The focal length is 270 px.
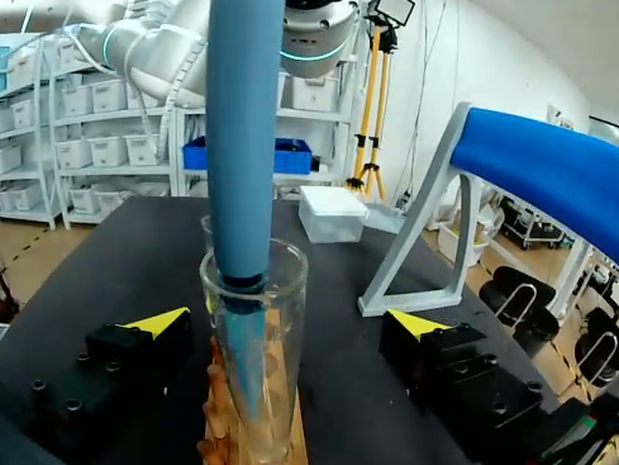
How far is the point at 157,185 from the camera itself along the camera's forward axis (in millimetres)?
1822

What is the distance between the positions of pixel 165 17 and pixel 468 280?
297.2cm

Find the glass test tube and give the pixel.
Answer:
[255, 352]

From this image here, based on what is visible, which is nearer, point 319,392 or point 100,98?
point 319,392

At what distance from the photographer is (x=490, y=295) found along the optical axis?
3.153ft

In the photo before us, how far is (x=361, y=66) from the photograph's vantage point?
1472 mm

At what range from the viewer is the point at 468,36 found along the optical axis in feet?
6.205

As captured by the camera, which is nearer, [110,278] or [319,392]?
[319,392]

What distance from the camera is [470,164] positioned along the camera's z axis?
21.6 cm

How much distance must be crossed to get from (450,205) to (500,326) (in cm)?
277.7

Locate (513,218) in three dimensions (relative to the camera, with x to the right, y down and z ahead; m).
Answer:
(2.370, -0.123, 2.427)

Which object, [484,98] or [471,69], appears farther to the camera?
[484,98]

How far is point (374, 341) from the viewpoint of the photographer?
289 millimetres

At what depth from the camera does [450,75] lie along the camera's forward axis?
208.5 centimetres

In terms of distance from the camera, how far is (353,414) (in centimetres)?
20.2

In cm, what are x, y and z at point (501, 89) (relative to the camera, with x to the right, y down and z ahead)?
(233.7, -163.3, 221.2)

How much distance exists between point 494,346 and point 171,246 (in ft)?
1.711

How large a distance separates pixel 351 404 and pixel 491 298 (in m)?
1.059
